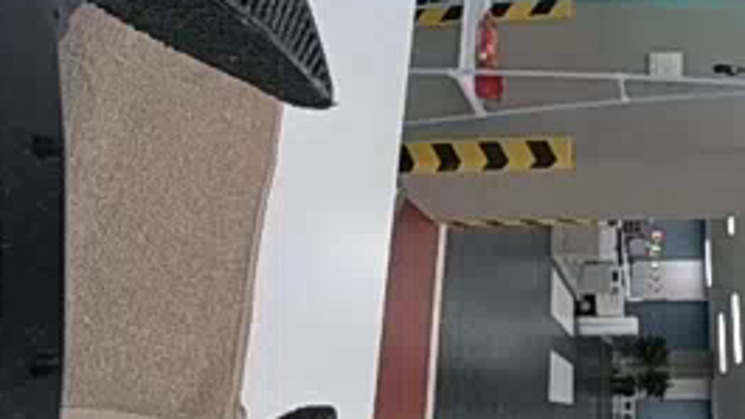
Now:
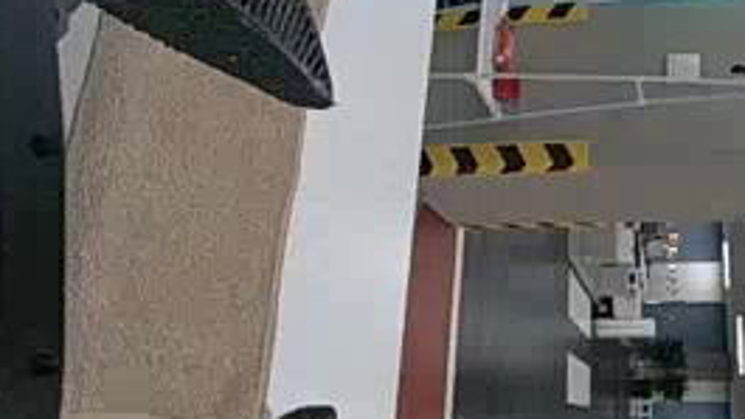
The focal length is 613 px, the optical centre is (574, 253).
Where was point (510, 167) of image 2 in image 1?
[492, 164]
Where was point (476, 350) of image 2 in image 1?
[458, 347]
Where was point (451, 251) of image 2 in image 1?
[432, 248]
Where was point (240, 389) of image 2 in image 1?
[214, 386]
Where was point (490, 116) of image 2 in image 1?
[472, 113]
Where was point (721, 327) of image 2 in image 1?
[703, 325]
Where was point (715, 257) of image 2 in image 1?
[697, 255]
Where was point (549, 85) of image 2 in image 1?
[532, 82]
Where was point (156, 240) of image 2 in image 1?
[126, 234]
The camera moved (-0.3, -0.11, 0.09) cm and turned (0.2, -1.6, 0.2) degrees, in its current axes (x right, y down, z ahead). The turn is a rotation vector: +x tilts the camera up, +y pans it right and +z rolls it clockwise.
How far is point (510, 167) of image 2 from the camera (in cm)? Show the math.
Same point in image 1: (492, 164)
Lens distortion: small
Corrected for the turn = (492, 164) rotated by (-0.2, 1.6, -0.2) degrees = (509, 167)
Shift in x = 509 - 510 = -1 px, too small to triangulate
Estimated depth ≈ 238.2 cm
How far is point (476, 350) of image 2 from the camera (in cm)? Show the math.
Same point in image 1: (458, 347)
Lens distortion: small
Corrected for the turn = (458, 347) rotated by (-0.2, 1.6, -0.2) degrees = (476, 349)
Shift in y = 349 - 350 = -1 px, too small to triangulate
Estimated depth ≈ 356.8 cm
